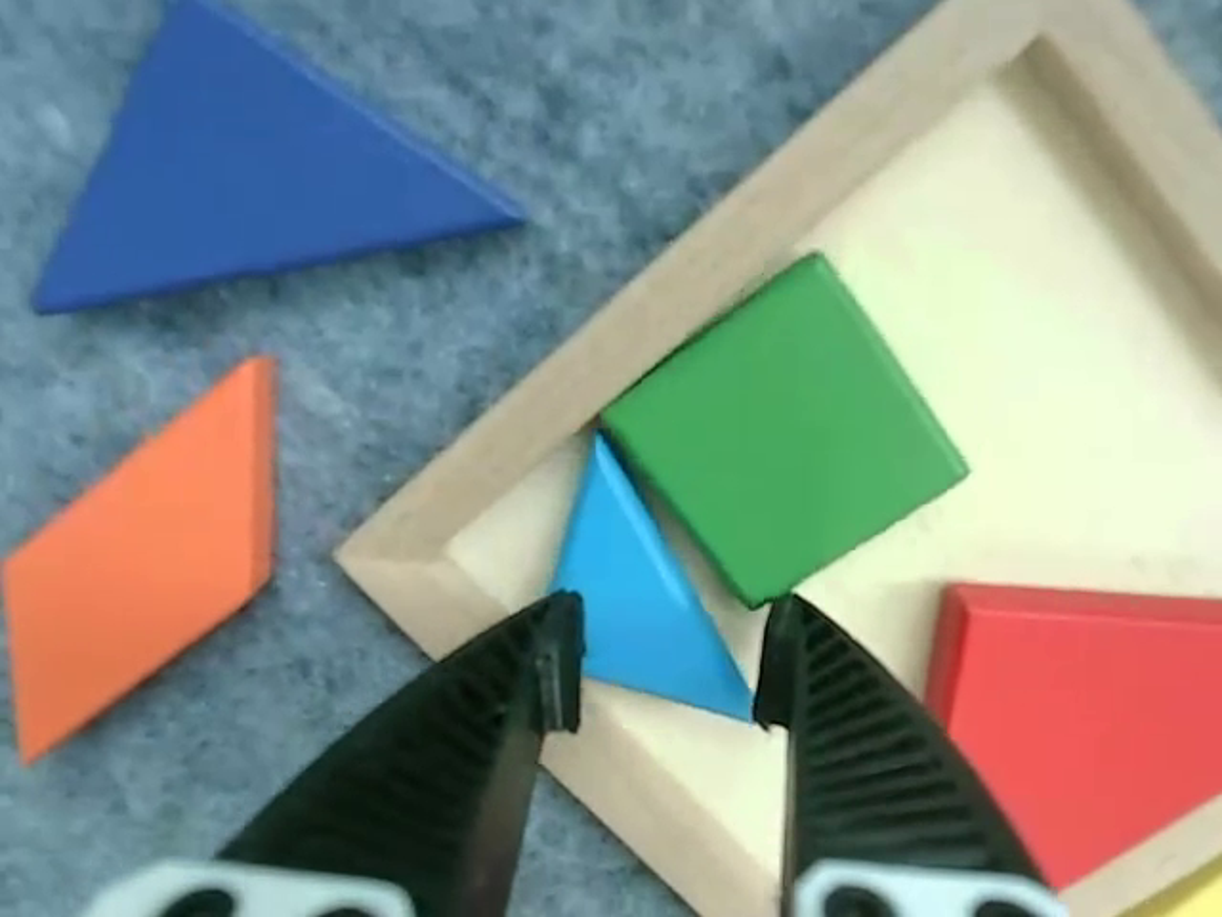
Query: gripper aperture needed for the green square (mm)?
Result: approximately 35 millimetres
